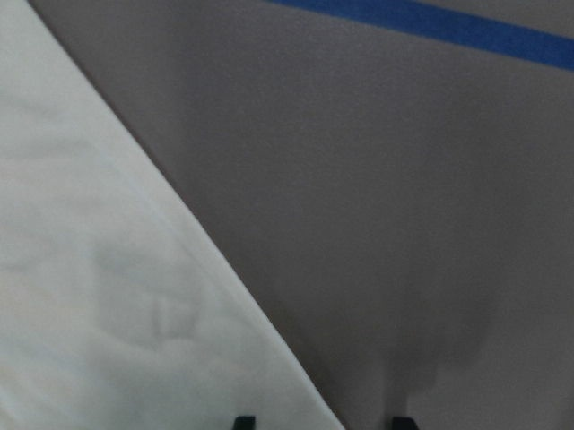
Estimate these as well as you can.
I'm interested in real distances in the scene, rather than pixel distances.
distance from the spot at (279, 14) to the spot at (239, 209) = 65 mm.
camera depth of the spot at (557, 382) = 157 mm.
the spot at (416, 328) distance from viewpoint = 151 mm.
